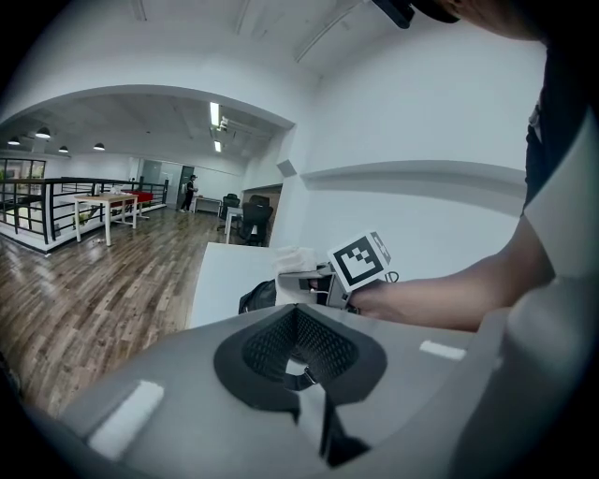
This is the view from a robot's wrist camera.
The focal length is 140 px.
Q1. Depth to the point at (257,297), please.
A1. Somewhere near 0.37 metres.

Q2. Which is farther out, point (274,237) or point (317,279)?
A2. I'd go with point (274,237).

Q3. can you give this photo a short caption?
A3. a fisheye view of a bright, white-walled office with someone's arm reaching in beside a gripper.

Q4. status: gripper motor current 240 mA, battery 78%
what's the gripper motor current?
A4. 240 mA

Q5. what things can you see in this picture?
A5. there are tables, office chairs, a black railing, a wood-look floor, ceiling lights, a person in the distance, and someone's arm near a black and white square marker.

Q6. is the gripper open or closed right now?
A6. it's hard to tell for sure, since the tips of the jaws aren't clearly visible from this angle.

